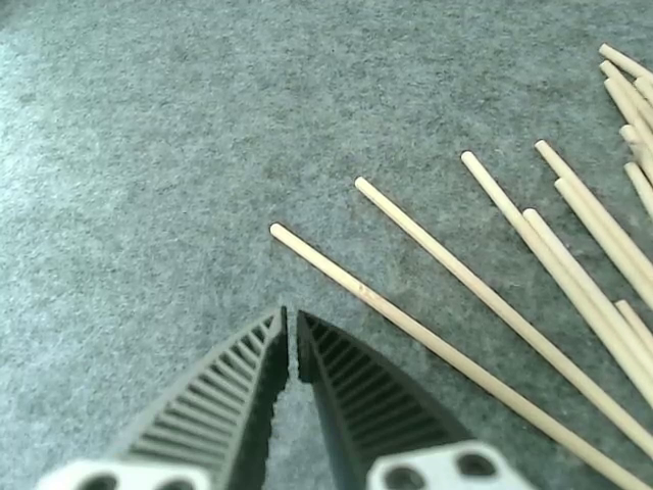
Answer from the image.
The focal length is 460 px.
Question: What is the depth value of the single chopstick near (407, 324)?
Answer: 0.179 m

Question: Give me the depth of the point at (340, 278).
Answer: 0.192 m

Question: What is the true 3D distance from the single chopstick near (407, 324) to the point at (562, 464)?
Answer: 0.068 m

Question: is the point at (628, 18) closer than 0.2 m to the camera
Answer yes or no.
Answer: no

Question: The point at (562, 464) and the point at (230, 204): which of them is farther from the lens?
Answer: the point at (230, 204)

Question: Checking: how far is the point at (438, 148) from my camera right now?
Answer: 0.222 m

